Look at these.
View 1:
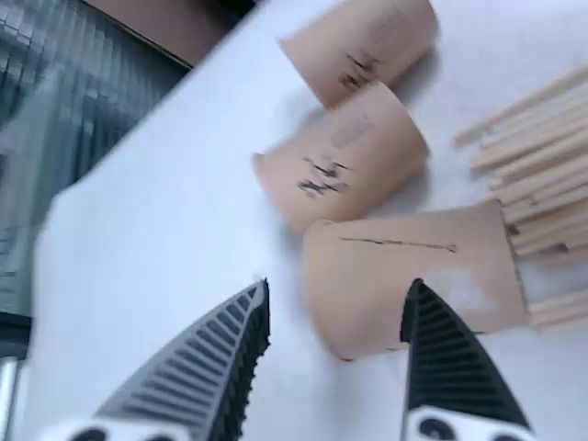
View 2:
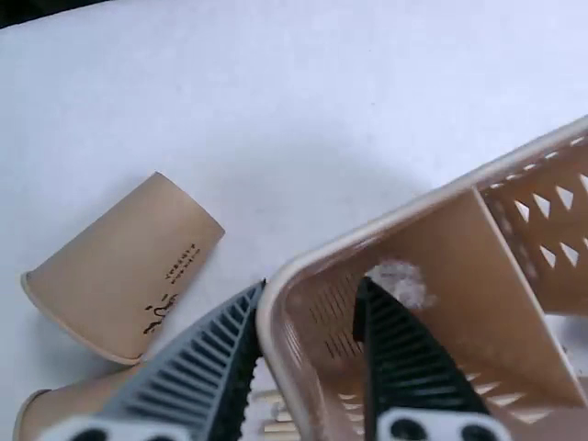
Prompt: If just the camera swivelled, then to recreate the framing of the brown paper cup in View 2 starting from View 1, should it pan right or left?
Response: right

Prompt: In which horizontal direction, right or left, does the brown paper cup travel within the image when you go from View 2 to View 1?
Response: right

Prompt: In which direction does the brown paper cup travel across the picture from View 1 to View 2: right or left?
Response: left

